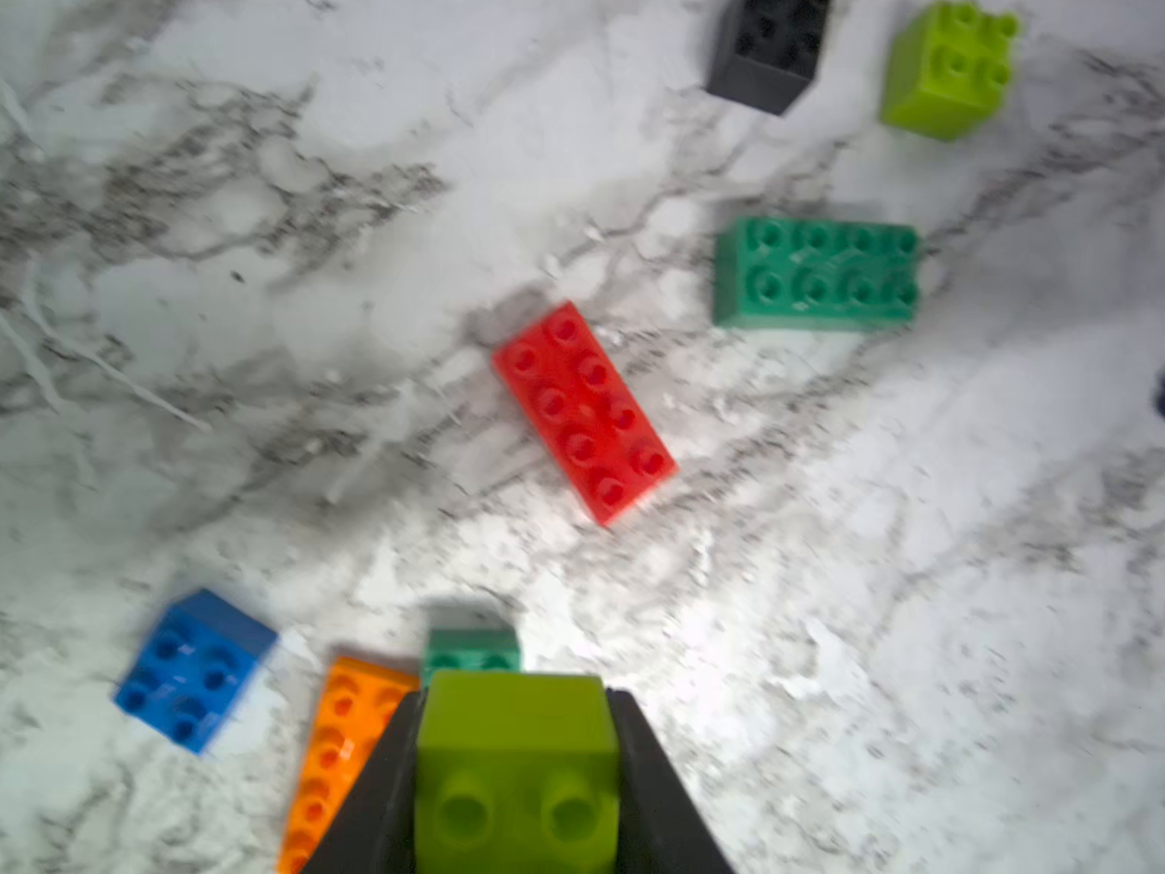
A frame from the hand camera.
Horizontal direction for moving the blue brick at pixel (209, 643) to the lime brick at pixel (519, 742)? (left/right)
Right.
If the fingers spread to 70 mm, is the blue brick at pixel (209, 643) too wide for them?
No.
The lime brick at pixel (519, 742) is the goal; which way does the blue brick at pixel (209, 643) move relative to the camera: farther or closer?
Closer.
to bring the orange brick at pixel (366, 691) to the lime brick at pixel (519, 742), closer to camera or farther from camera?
Closer.
